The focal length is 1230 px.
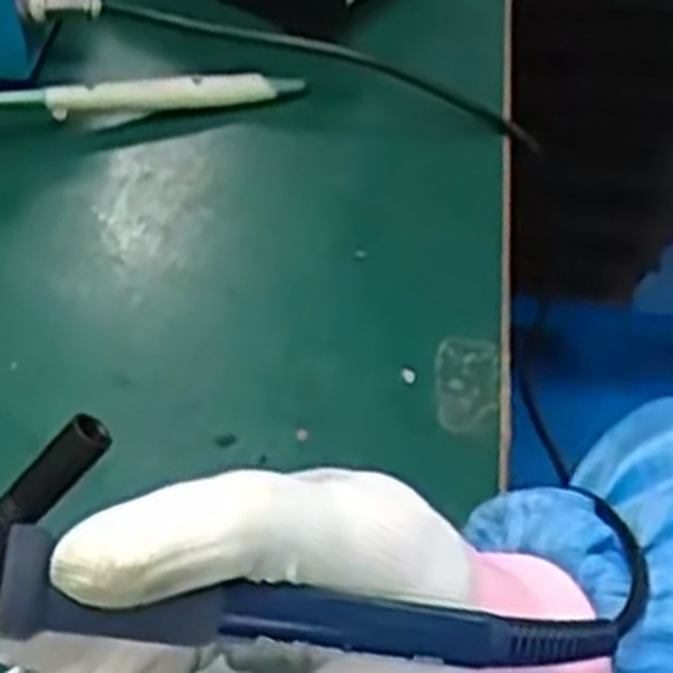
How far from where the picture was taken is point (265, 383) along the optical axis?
0.432 m

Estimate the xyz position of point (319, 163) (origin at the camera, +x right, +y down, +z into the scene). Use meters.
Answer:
(-0.008, -0.074, 0.532)

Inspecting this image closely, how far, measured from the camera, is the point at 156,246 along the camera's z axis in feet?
1.541

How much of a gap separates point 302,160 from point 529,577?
0.262 metres

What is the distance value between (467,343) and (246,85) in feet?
0.565

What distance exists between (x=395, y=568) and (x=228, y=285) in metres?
0.208

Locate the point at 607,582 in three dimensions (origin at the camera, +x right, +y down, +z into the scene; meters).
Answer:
(0.069, 0.063, 0.318)

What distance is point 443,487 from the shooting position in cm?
40.6

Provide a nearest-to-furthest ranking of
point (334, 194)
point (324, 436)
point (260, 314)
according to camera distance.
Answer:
point (324, 436), point (260, 314), point (334, 194)

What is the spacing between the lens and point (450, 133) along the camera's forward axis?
53.8 cm

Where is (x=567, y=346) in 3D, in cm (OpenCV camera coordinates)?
(25.7, 1.2, 139.9)

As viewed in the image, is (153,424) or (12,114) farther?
(12,114)

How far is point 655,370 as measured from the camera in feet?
4.708

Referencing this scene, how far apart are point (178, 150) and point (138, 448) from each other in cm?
16.3

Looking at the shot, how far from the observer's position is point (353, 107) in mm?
549

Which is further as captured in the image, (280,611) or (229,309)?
(229,309)

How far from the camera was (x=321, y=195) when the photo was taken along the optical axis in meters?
0.519

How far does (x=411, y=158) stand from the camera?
53.7cm

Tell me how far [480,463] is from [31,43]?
28.5cm

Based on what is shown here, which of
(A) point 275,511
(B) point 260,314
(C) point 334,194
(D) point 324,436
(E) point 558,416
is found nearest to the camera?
(A) point 275,511

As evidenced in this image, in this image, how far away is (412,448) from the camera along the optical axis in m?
0.414

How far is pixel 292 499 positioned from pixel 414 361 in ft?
0.612
